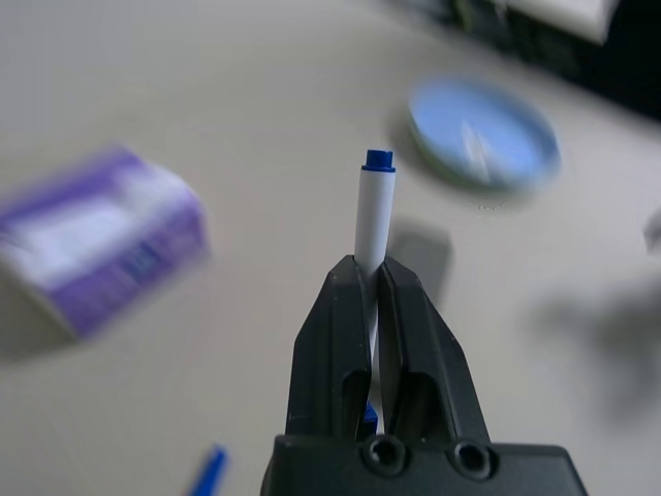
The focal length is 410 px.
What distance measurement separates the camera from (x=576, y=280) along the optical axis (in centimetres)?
40.0

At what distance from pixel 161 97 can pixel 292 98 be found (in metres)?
0.157

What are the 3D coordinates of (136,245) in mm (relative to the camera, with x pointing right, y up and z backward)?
(-134, 3, -281)

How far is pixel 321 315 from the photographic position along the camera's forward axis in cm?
9.9

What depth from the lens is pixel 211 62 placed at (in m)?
0.536

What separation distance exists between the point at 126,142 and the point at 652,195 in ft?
2.046

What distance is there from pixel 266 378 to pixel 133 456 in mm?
94

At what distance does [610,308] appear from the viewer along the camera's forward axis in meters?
0.384

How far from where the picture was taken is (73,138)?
41.3 centimetres

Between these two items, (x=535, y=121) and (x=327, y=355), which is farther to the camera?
(x=535, y=121)

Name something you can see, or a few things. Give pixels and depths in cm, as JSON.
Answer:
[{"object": "blue cap", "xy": [209, 473], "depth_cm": 24.2}]

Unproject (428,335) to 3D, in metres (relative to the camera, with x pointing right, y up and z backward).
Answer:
(0.022, -0.019, -0.090)

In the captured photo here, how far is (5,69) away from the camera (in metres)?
0.462

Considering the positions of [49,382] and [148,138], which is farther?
[148,138]

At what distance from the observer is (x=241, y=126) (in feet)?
1.530

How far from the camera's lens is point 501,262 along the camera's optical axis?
1.311 ft

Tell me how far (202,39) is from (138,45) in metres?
0.086

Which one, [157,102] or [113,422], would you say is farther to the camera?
[157,102]
